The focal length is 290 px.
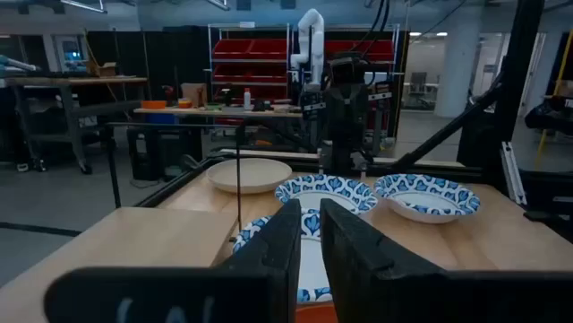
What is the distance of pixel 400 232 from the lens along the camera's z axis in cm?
48.5

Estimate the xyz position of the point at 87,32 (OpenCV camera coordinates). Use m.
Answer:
(-2.678, -1.753, 3.816)

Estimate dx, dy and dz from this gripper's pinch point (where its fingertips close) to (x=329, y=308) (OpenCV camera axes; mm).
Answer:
(31, 124, 179)

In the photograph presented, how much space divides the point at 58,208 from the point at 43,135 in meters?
1.25

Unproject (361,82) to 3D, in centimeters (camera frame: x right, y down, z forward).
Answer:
(14.7, -16.7, 58.7)

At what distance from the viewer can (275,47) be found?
10.880 ft

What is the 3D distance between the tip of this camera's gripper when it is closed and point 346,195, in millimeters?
461

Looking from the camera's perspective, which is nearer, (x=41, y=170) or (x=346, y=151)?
(x=346, y=151)

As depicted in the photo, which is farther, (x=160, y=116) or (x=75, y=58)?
(x=75, y=58)

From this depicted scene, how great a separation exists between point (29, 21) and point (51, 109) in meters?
1.92

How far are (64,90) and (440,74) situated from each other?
15.386 ft

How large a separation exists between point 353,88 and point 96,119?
3655mm

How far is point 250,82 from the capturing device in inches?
130.49

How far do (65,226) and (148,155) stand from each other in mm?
882

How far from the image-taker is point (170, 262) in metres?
0.32

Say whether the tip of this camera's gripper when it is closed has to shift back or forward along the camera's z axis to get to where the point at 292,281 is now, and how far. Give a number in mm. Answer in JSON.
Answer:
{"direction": "back", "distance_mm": 43}

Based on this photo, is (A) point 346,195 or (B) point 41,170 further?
(B) point 41,170

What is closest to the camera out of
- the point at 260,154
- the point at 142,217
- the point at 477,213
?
the point at 142,217

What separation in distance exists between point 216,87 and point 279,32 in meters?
1.00

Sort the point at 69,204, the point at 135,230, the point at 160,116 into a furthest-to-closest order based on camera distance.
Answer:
the point at 160,116 > the point at 69,204 > the point at 135,230

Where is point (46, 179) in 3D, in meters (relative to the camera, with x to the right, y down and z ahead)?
(-2.420, 0.151, 2.863)

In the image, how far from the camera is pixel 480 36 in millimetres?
4064

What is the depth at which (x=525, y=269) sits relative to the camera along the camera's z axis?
39.7cm

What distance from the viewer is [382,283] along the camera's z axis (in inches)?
2.21

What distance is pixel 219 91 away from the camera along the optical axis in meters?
3.33

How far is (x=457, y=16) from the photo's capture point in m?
3.99

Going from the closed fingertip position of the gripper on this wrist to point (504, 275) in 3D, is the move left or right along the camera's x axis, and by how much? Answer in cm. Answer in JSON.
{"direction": "right", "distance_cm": 1.7}
